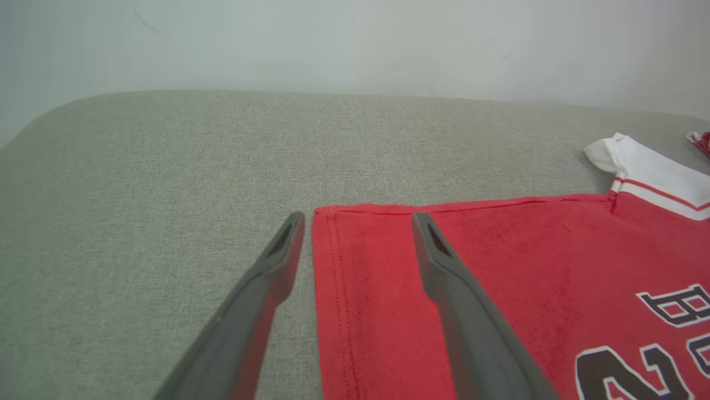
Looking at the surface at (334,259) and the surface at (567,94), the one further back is the surface at (567,94).
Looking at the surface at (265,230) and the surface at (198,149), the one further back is the surface at (198,149).
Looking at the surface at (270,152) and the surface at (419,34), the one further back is the surface at (419,34).
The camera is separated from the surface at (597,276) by 180 mm.
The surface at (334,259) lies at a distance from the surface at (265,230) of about 53 mm.
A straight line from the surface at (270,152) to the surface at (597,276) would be 264 mm long.
